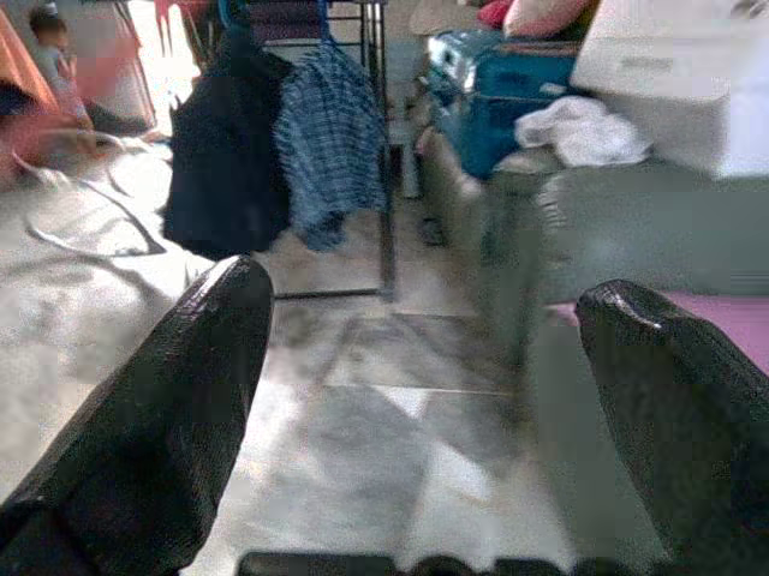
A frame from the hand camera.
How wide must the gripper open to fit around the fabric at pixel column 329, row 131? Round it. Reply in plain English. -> My estimate is 18cm.
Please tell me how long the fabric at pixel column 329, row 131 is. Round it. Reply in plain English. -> close to 27cm
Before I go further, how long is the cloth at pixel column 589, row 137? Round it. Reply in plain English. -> About 22cm.
